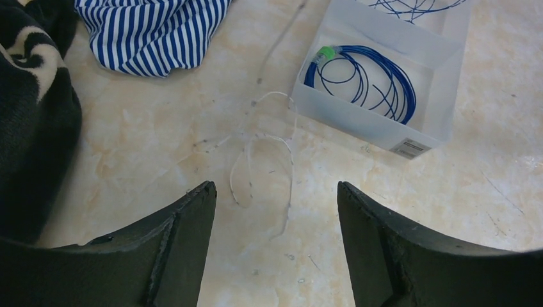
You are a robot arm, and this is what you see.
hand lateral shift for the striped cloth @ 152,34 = left 14.4 centimeters
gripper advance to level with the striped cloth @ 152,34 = 22.9 centimeters
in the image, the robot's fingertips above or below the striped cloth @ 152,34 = below
